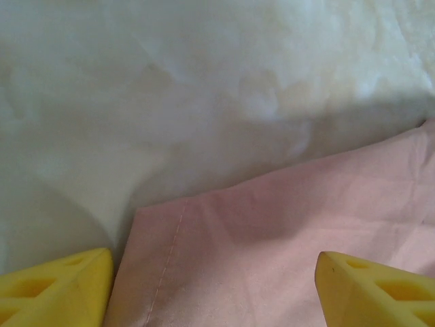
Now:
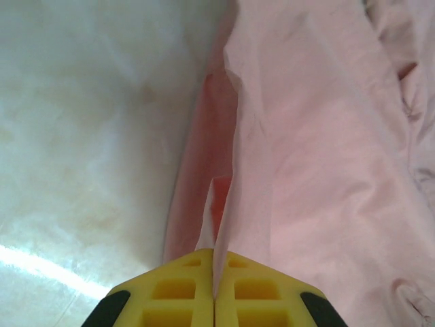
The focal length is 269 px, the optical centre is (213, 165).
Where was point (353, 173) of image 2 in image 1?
out of view
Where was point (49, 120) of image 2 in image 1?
out of view
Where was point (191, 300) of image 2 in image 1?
on the gripper
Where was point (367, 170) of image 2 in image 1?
out of view
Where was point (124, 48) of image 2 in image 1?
out of view
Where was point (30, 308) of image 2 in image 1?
out of view
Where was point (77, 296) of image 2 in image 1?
out of view
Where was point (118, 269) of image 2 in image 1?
out of view
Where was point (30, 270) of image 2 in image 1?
out of view
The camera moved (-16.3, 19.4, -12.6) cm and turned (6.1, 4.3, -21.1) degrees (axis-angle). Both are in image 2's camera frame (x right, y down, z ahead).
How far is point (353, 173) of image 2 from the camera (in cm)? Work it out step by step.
Same point in image 1: out of view, so can't triangulate
Depth by eye ≈ 25.7 cm
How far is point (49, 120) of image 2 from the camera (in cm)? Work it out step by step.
Same point in image 1: out of view, so can't triangulate
Depth by eye ≈ 14.0 cm
